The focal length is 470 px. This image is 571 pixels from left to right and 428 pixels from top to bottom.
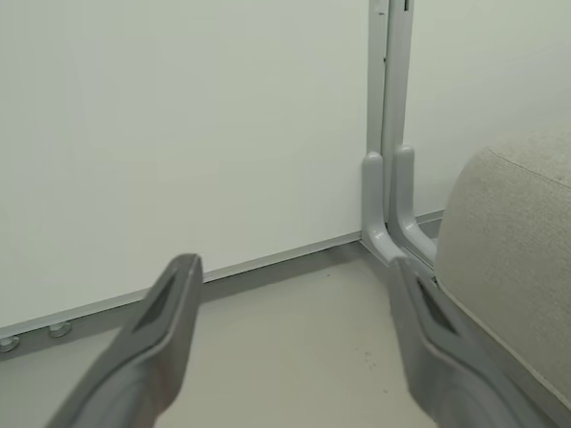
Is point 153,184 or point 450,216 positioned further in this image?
point 153,184

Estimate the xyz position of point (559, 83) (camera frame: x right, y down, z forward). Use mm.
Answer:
(543, -260, 947)

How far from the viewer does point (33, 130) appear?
62.8 cm

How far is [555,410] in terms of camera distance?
52.4 cm

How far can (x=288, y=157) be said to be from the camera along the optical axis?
79.3cm

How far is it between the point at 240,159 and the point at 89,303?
346 millimetres

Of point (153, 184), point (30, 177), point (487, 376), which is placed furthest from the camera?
point (153, 184)

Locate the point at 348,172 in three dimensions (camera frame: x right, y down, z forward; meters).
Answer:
(0.115, -0.074, 0.853)

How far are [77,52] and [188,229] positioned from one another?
30.8 centimetres

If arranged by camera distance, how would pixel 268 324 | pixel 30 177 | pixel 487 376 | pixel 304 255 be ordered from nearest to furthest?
pixel 487 376 < pixel 30 177 < pixel 268 324 < pixel 304 255

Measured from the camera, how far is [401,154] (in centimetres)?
86.2

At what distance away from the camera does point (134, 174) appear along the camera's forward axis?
2.319 feet

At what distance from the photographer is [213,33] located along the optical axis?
0.668m

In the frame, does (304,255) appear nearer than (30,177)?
No

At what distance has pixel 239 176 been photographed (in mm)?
773

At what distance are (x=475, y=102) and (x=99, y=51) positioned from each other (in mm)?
654

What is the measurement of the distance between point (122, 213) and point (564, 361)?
2.029 ft

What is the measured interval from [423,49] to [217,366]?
621 millimetres

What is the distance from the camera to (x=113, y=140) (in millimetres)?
675

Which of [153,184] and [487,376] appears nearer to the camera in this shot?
[487,376]

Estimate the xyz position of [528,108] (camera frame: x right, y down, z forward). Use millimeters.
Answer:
(482, -208, 947)

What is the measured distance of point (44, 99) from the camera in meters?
0.620

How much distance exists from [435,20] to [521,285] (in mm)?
472
